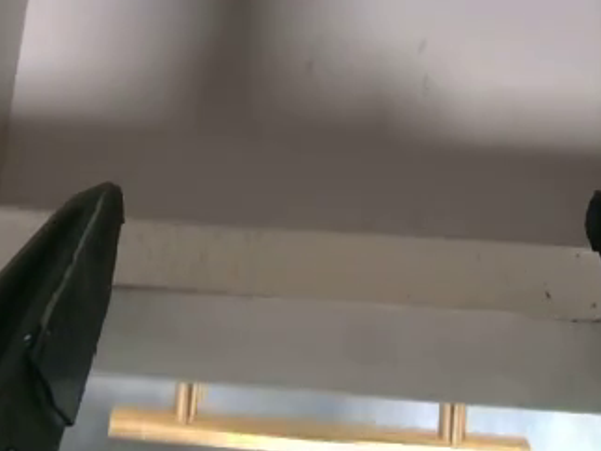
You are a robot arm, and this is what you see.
The distance from the camera to point x=486, y=51 is 12 inches.
Seen from the camera, point x=164, y=6 lies at a depth of 12 inches.
Looking at point x=164, y=103 and point x=157, y=356, what sits nearer the lens is point x=157, y=356.
Along the camera's viewing axis, point x=520, y=112 is 12 inches out.
The depth of point x=237, y=8 is 12 inches.
